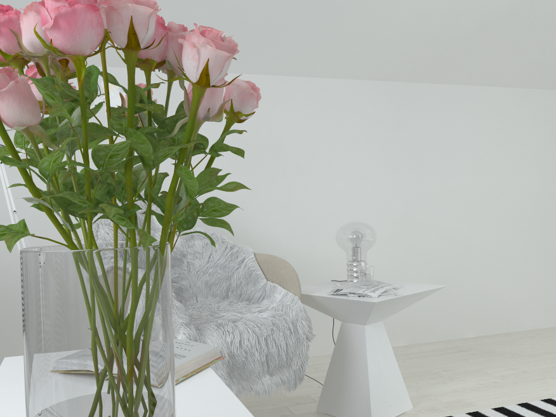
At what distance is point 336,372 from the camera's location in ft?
7.65

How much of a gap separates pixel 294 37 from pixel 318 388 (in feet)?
5.89

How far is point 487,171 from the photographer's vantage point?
3.69 metres

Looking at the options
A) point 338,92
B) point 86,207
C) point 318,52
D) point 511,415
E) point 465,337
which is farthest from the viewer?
point 465,337

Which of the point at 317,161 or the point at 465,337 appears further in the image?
the point at 465,337

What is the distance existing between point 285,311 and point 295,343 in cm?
12

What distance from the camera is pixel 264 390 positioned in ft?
6.29

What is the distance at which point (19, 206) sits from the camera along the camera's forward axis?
2.75m

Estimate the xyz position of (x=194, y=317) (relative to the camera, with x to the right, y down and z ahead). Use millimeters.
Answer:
(-293, 383, 1965)

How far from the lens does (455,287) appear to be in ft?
11.8

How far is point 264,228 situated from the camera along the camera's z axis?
3.18 m

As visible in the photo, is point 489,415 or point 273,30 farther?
point 273,30

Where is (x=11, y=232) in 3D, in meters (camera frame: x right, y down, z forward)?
(-0.27, 0.02, 0.57)

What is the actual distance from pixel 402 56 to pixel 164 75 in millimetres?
1368

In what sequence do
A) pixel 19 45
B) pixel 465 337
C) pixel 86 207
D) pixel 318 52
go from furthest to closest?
pixel 465 337 → pixel 318 52 → pixel 19 45 → pixel 86 207

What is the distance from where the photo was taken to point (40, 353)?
566 mm

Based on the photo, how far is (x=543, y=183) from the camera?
3849 mm

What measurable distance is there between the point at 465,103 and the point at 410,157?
1.77 ft

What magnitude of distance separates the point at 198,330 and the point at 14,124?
140 cm

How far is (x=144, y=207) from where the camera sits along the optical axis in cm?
241

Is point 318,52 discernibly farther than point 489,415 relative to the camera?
Yes

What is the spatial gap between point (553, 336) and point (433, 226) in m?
1.05

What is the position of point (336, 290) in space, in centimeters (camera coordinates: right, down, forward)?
(23, 32, 223)
